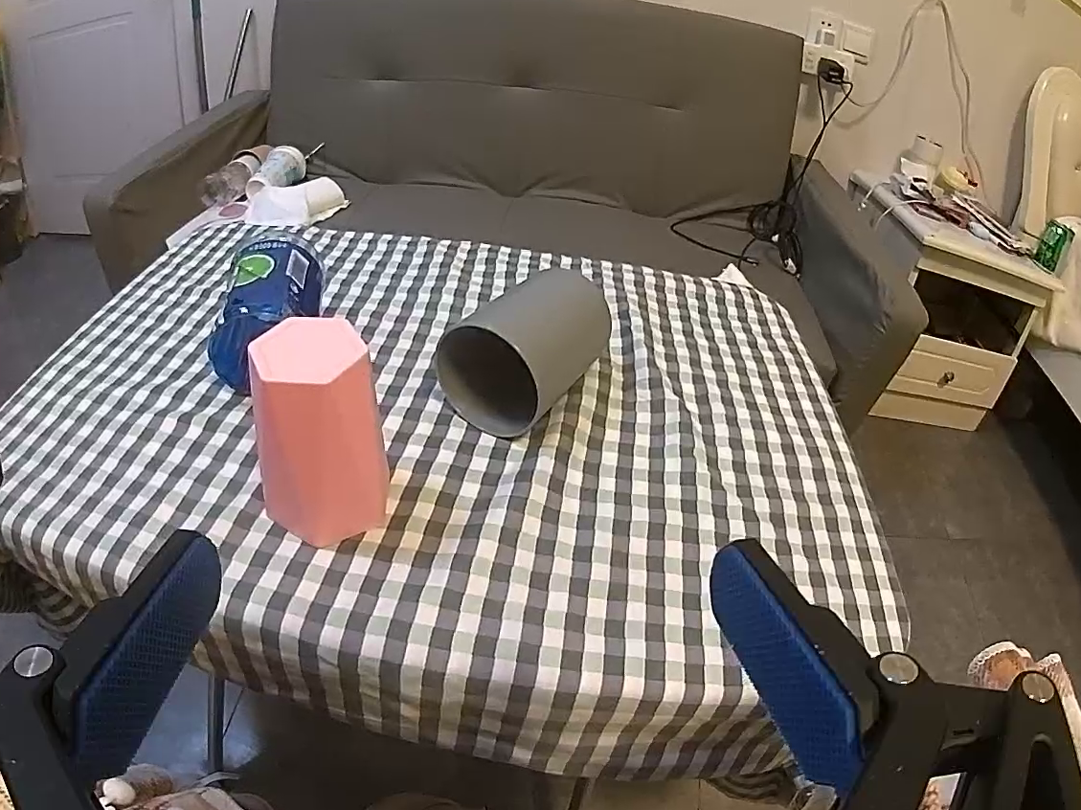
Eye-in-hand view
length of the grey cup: 114 mm
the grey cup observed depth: 362 mm
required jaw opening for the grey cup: 65 mm
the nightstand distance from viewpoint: 1010 mm
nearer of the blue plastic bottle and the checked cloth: the checked cloth
